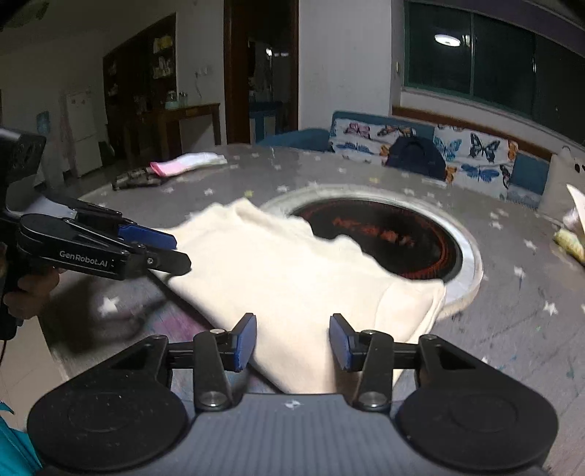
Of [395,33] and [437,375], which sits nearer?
[437,375]

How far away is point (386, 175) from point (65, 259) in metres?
0.565

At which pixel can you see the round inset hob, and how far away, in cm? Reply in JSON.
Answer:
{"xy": [384, 234], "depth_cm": 33.3}

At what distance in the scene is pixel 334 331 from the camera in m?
0.124

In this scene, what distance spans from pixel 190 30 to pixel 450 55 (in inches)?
106.93

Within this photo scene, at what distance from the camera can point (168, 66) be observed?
257.8 centimetres

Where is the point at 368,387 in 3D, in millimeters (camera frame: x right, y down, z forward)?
(19, 34, 61)

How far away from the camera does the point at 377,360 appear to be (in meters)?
0.075

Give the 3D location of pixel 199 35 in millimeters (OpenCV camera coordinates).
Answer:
(-1023, -2371, 2127)

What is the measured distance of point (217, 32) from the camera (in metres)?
2.032

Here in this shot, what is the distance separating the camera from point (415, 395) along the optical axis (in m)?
0.053

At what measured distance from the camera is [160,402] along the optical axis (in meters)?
0.050

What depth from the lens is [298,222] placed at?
312mm

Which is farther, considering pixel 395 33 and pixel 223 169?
pixel 395 33

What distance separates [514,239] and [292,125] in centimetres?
221.1

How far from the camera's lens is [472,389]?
0.051 metres

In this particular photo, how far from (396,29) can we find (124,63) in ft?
12.619

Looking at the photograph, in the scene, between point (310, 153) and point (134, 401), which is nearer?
point (134, 401)
